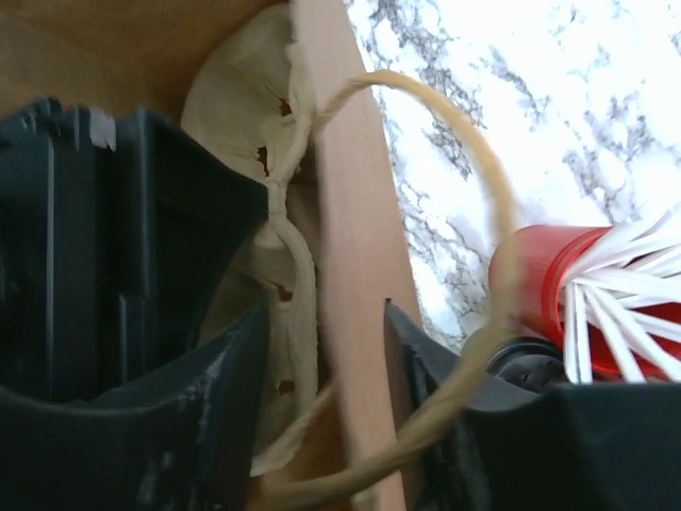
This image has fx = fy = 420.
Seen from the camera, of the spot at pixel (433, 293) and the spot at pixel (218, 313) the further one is the spot at pixel (433, 293).
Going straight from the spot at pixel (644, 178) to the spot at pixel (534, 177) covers 4.4 in.
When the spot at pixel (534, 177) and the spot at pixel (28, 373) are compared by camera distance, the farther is the spot at pixel (534, 177).
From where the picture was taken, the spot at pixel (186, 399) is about 2.8 in away.
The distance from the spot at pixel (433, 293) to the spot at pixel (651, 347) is 7.9 in.
